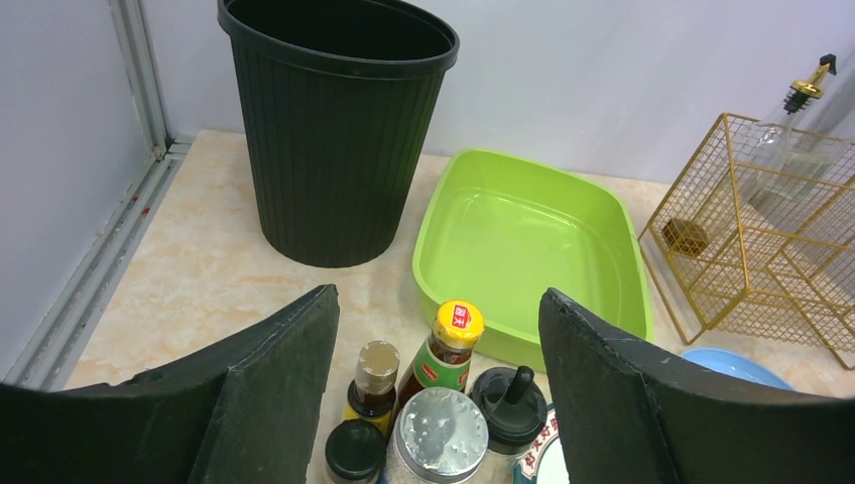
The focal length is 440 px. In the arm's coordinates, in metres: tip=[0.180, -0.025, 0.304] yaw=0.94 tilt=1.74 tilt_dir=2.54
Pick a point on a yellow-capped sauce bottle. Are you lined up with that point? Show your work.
Yellow-capped sauce bottle: at (438, 368)
Where the gripper would land if it went straight down: below the picture
Error right in the picture ≈ 0.032 m
Error up in the picture ≈ 0.070 m
Picture right, in the arm's axes = (cos(yaw), sin(yaw)) = (cos(0.94), sin(0.94)) = (0.590, 0.808)
Picture up, in the arm's axes = (-sin(yaw), cos(yaw)) = (-0.808, 0.590)
Move = error right × picture right + error up × picture up = 0.032 × (0.590, 0.808) + 0.070 × (-0.808, 0.590) = (-0.038, 0.067) m
Target = tip + move = (0.180, -0.025) + (-0.038, 0.067) = (0.142, 0.042) m
Length of the move = √((-0.038)² + 0.067²) = 0.077 m
Lined up (within 0.02 m)? 0.077 ≥ 0.02, so no
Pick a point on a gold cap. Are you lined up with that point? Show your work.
Gold cap: at (458, 322)
Where the gripper would land if it went straight down: below the picture
Error right in the picture ≈ 0.038 m
Error up in the picture ≈ 0.081 m
Picture right, in the arm's axes = (cos(yaw), sin(yaw)) = (cos(0.94), sin(0.94)) = (0.590, 0.808)
Picture up, in the arm's axes = (-sin(yaw), cos(yaw)) = (-0.808, 0.590)
Move = error right × picture right + error up × picture up = 0.038 × (0.590, 0.808) + 0.081 × (-0.808, 0.590) = (-0.043, 0.078) m
Target = tip + move = (0.180, -0.025) + (-0.043, 0.078) = (0.137, 0.053) m
Length of the move = √((-0.043)² + 0.078²) = 0.089 m
Lined up (within 0.02 m)? 0.089 ≥ 0.02, so no
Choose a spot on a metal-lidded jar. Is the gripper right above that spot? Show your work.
Metal-lidded jar: at (438, 446)
Where the gripper would land if it went straight down: below the picture
Error right in the picture ≈ 0.032 m
Error up in the picture ≈ 0.019 m
Picture right, in the arm's axes = (cos(yaw), sin(yaw)) = (cos(0.94), sin(0.94)) = (0.590, 0.808)
Picture up, in the arm's axes = (-sin(yaw), cos(yaw)) = (-0.808, 0.590)
Move = error right × picture right + error up × picture up = 0.032 × (0.590, 0.808) + 0.019 × (-0.808, 0.590) = (0.004, 0.037) m
Target = tip + move = (0.180, -0.025) + (0.004, 0.037) = (0.184, 0.012) m
Length of the move = √(0.004² + 0.037²) = 0.037 m
Lined up (within 0.02 m)? 0.037 ≥ 0.02, so no
